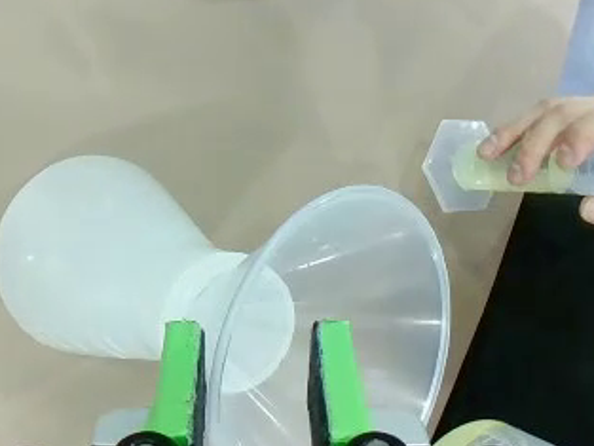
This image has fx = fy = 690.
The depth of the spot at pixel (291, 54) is 419mm.
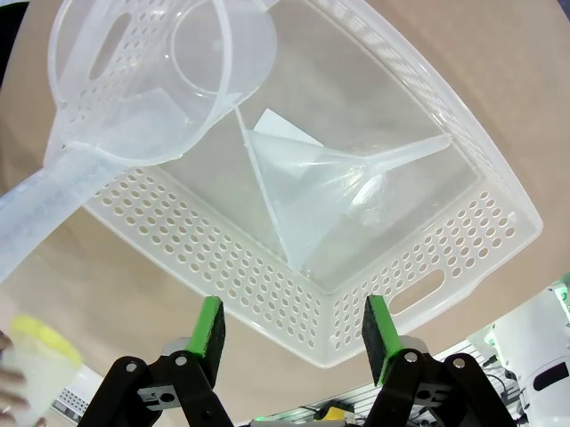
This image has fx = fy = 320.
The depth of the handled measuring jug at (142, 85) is 232mm.
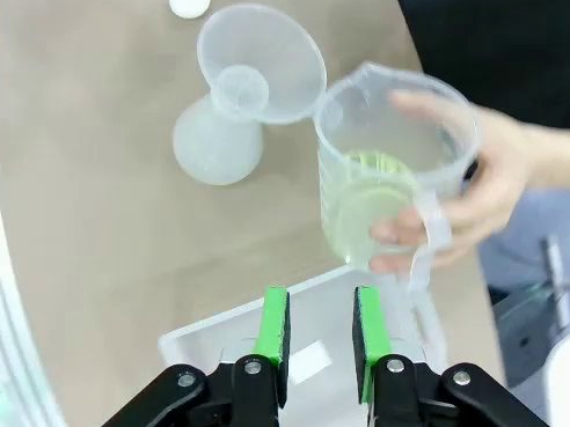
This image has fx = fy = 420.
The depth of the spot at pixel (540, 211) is 1811mm.
